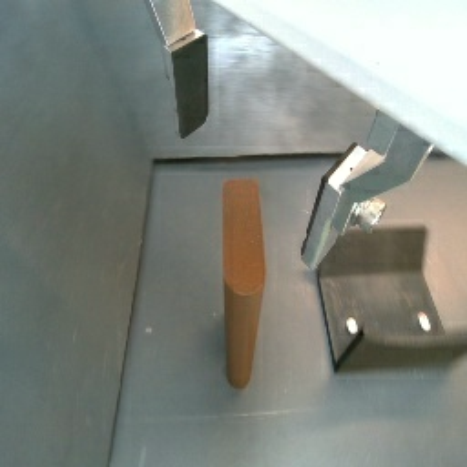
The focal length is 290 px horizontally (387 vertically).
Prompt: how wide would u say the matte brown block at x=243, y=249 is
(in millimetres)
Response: To fit around the matte brown block at x=243, y=249, the fingers should spread 21 mm.

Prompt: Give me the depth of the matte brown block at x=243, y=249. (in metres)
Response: The range from the camera to the matte brown block at x=243, y=249 is 0.16 m.

